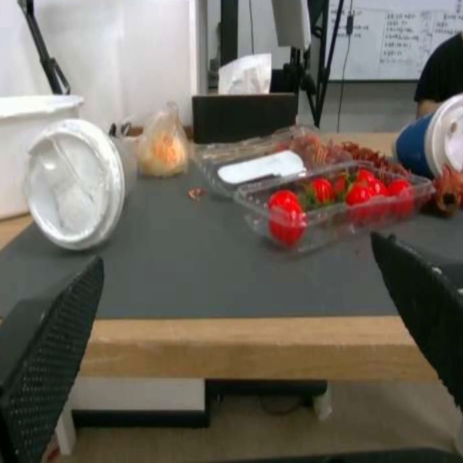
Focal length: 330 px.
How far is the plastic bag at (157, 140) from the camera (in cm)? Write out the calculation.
Physical span ≈ 7.5 cm
Opposite edges: (139, 140), (187, 140)
Span in the image = 187 − 139 = 48 px
Depth = focal length × physical span ÷ span in the image = 330 × 7.5 ÷ 48 = 51.6 cm
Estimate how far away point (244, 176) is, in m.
0.407
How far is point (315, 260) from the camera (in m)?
0.279
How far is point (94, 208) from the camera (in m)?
0.285
